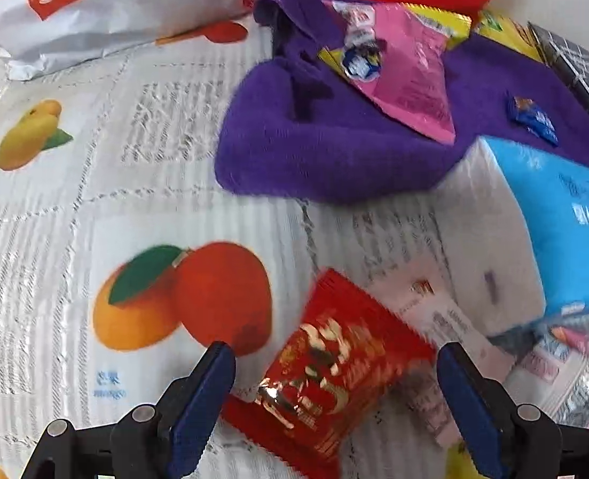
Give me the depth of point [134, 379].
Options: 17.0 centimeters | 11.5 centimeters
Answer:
11.5 centimeters
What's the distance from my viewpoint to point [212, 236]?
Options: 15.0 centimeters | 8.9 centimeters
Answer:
15.0 centimeters
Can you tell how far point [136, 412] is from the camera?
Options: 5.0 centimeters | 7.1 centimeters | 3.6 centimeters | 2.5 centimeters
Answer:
7.1 centimeters
